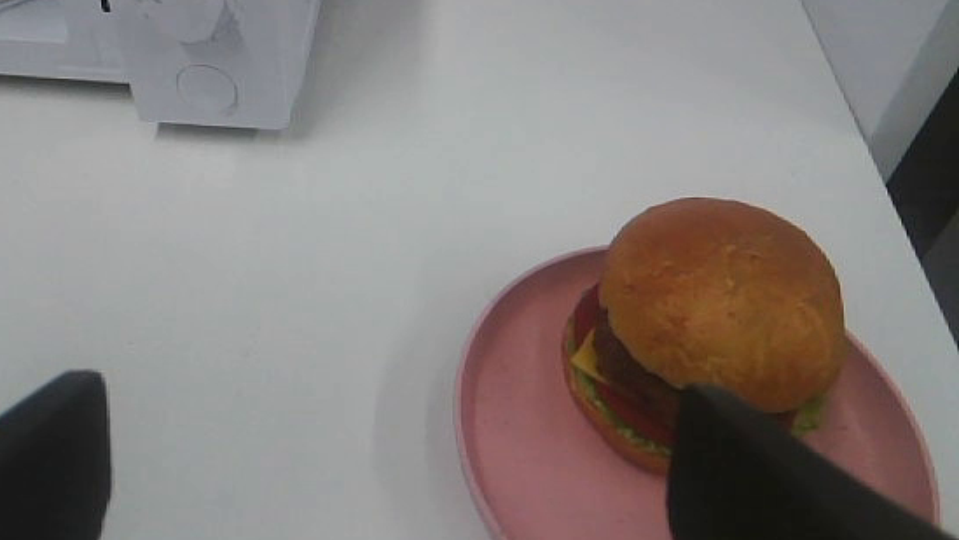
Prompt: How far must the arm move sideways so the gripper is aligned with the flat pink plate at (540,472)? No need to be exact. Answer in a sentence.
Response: For the fingers to line up with the flat pink plate at (540,472), the hand should shift 7 centimetres right.

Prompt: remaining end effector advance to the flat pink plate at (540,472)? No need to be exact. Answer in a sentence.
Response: Only counting the approach direction, the flat pink plate at (540,472) is forward of the fingertip plane by 22 centimetres.

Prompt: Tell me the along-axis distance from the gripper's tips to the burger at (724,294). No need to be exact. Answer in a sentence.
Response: Moving straight along its axis, the tool tip reaches the level of the burger at (724,294) after 20 centimetres.

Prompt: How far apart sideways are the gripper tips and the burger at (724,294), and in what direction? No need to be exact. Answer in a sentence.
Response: To be in line with the burger at (724,294), the fingertips should slide 13 centimetres right.

